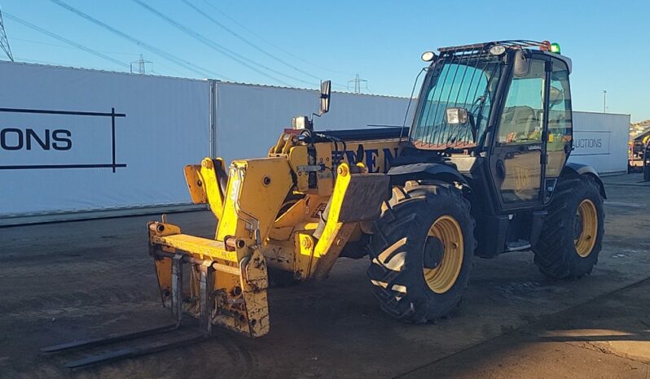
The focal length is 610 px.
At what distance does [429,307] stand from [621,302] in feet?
7.88

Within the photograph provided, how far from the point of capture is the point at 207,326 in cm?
471

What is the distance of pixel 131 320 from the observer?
5.46m

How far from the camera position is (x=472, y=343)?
16.2ft

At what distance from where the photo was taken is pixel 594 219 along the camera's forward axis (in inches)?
298

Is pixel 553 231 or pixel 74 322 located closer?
pixel 74 322

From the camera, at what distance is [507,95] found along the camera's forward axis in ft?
20.6

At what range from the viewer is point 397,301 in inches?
199

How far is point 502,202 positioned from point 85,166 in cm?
955

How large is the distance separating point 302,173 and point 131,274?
3.11 metres

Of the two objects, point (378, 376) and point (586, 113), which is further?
point (586, 113)

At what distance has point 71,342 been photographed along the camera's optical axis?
15.6 ft

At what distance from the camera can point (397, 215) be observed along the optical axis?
5.10 metres

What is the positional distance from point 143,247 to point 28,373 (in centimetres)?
498

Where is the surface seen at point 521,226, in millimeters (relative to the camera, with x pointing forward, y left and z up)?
(6785, -2203, -415)

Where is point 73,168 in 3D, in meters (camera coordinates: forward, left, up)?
(12.71, 5.27, 0.44)

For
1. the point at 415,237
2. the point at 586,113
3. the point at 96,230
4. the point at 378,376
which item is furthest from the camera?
the point at 586,113

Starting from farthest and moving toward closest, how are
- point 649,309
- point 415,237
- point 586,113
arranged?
1. point 586,113
2. point 649,309
3. point 415,237

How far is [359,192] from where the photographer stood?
4.82 metres

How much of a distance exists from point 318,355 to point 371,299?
1704 mm

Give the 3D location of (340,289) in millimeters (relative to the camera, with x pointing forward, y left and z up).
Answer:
(6617, -173, -1099)

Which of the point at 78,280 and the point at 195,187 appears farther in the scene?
the point at 78,280

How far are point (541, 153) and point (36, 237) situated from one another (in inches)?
317
